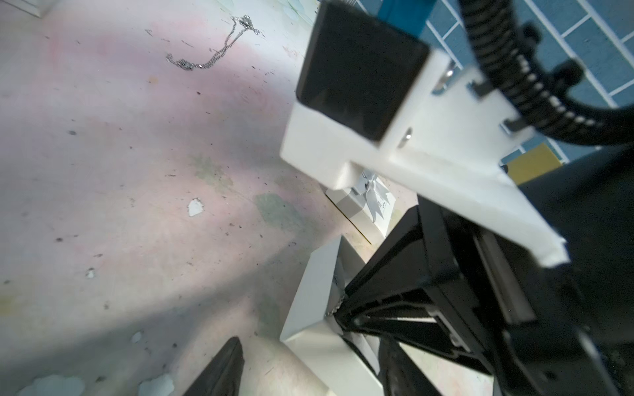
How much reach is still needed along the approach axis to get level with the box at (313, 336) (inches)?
0.6
